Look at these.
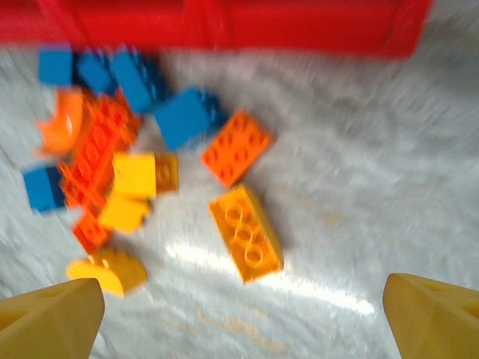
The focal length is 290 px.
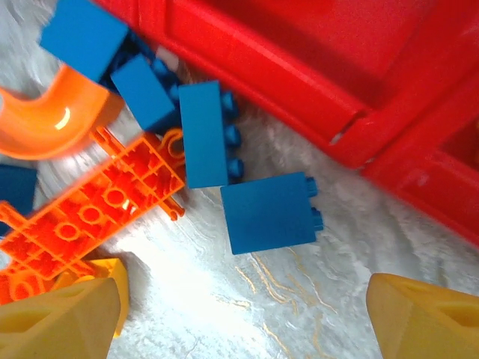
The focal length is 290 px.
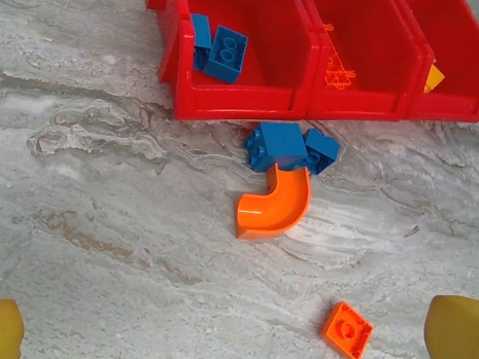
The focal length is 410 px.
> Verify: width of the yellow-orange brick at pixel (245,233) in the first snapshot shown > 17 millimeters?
Yes.
